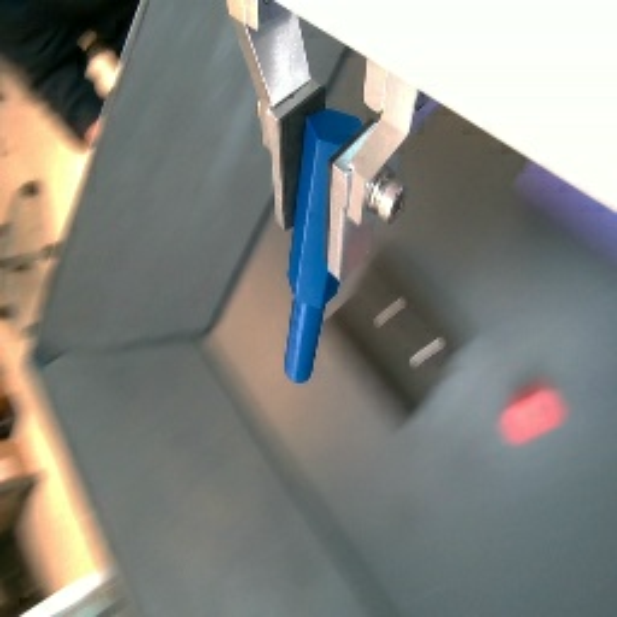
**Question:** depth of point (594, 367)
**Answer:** 33.0 cm.

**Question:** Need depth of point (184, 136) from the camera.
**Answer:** 45.7 cm.

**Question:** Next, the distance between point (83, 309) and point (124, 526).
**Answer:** 22.0 cm.

